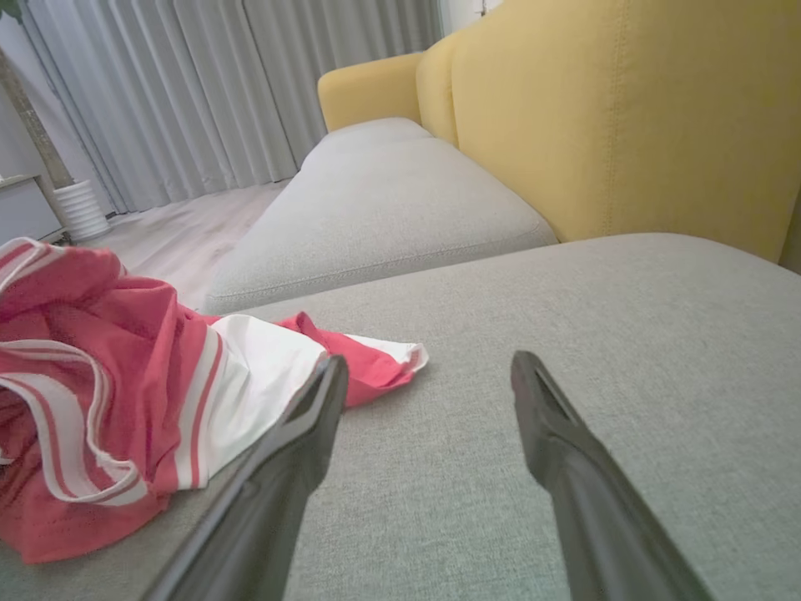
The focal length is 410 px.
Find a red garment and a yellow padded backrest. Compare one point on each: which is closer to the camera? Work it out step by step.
Red garment: pixel (65, 368), depth ≈ 20.2 cm
Yellow padded backrest: pixel (636, 103), depth ≈ 47.4 cm
Comparison: 20.2 < 47.4
Answer: red garment
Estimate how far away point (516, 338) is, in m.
0.289
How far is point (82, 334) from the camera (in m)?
0.215
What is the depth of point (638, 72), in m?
0.458
